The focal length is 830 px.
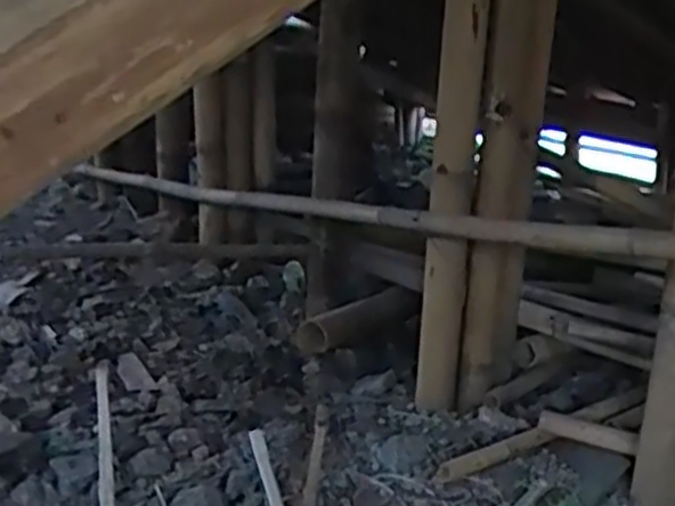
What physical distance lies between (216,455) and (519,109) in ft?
2.737

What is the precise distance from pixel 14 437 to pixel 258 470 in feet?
1.324

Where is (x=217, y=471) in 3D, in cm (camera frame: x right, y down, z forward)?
(-20.2, 37.4, 143.6)

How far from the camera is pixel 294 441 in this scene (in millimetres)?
1581

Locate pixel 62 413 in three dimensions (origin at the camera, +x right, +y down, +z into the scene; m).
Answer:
(-0.522, 0.312, 1.670)

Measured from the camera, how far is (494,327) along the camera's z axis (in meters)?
1.648

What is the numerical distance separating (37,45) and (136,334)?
1893mm

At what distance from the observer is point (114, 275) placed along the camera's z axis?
8.631ft

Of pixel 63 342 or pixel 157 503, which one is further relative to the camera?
pixel 63 342

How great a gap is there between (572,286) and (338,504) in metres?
1.174

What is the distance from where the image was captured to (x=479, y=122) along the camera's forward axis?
155.8cm

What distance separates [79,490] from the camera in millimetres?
1355

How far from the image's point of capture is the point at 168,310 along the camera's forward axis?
2.234m

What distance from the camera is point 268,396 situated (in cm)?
177.2

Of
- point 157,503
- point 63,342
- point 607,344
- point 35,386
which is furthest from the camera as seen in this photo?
point 63,342

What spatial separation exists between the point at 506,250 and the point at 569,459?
436 millimetres

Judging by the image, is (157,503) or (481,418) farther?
(481,418)

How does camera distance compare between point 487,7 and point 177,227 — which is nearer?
point 487,7

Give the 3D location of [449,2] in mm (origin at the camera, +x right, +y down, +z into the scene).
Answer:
(198, -435, 1457)

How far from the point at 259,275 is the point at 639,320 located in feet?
3.488

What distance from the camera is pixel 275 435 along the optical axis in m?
1.579

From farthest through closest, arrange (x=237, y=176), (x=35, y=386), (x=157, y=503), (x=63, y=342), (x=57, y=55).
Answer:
(x=237, y=176), (x=63, y=342), (x=35, y=386), (x=157, y=503), (x=57, y=55)

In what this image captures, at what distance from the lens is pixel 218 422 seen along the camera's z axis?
1628 mm
